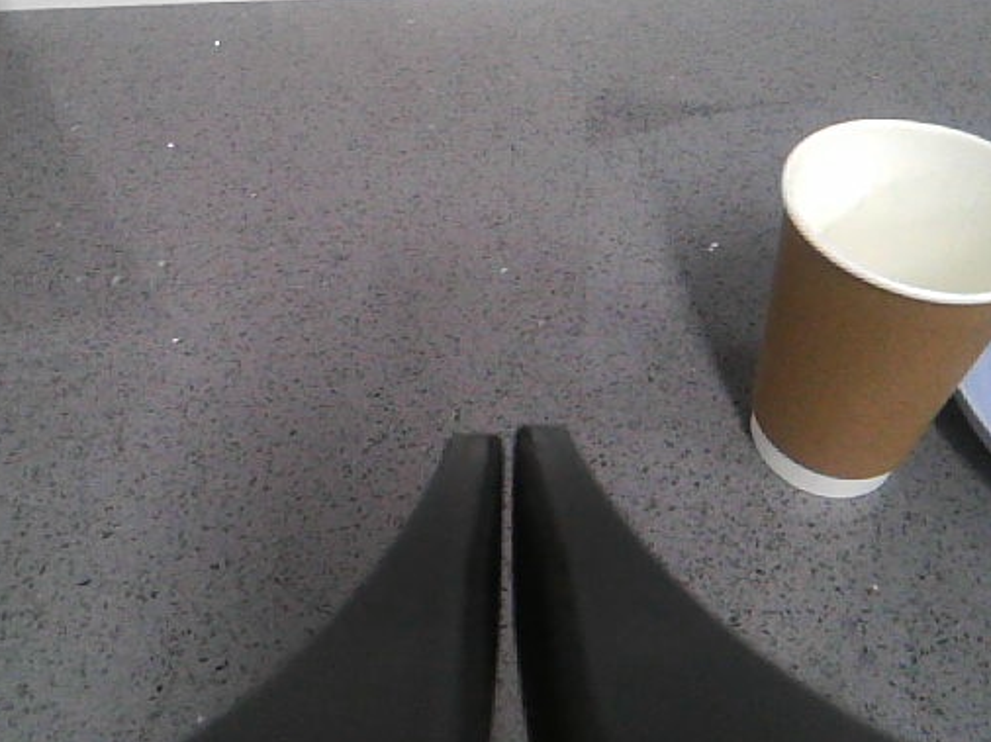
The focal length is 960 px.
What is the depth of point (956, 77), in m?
0.604
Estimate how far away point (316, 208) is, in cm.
50.6
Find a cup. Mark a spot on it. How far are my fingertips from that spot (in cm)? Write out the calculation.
Where the fingertips would meet: pixel (505, 489), depth ≈ 12.0 cm
Cup: pixel (921, 231), depth ≈ 35.7 cm
Forward = object depth - fingertip depth = 35.7 - 12.0 = 23.7 cm
Right of the fingertips ≈ 15.3 cm
Down from the fingertips ≈ -3.6 cm
Distance = sqrt(forward^2 + right^2 + down^2) = sqrt(23.7^2 + 15.3^2 + (-3.6)^2) = 28.4 cm
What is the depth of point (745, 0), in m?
0.670
